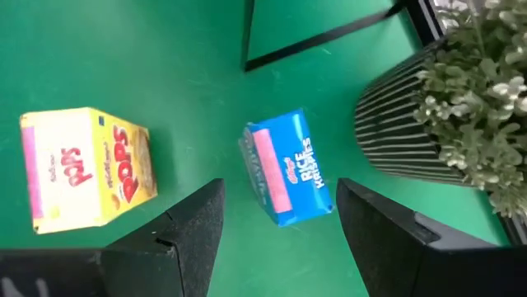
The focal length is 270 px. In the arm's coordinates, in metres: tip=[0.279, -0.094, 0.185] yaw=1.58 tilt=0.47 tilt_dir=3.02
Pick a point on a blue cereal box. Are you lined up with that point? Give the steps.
Blue cereal box: at (283, 178)
Where the gripper would land: (271, 185)
Offset right in the image ≈ 0.007 m
Offset up in the image ≈ 0.005 m
Image right, in the arm's axes = (cos(yaw), sin(yaw)) = (cos(1.58), sin(1.58)) = (-0.009, 1.000)
Image up, in the arm's axes = (-sin(yaw), cos(yaw)) = (-1.000, -0.009)
Move = offset right · image right + offset up · image up = 0.007 · (-0.009, 1.000) + 0.005 · (-1.000, -0.009) = (-0.005, 0.007) m
New position = tip + move = (0.279, -0.094) + (-0.005, 0.007) = (0.274, -0.087) m
Distance to move = √((-0.005)² + 0.007²) = 0.009 m
Lined up (within 0.02 m)? 0.009 < 0.02, so yes
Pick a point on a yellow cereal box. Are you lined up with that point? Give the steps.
Yellow cereal box: at (86, 178)
Where the gripper would land: (271, 185)
Offset right in the image ≈ -0.115 m
Offset up in the image ≈ 0.004 m
Image right, in the arm's axes = (cos(yaw), sin(yaw)) = (cos(1.58), sin(1.58)) = (-0.009, 1.000)
Image up, in the arm's axes = (-sin(yaw), cos(yaw)) = (-1.000, -0.009)
Move = offset right · image right + offset up · image up = -0.115 · (-0.009, 1.000) + 0.004 · (-1.000, -0.009) = (-0.003, -0.115) m
New position = tip + move = (0.279, -0.094) + (-0.003, -0.115) = (0.276, -0.209) m
Distance to move = √((-0.003)² + (-0.115)²) = 0.115 m
Lined up (within 0.02 m)? 0.115 ≥ 0.02, so no
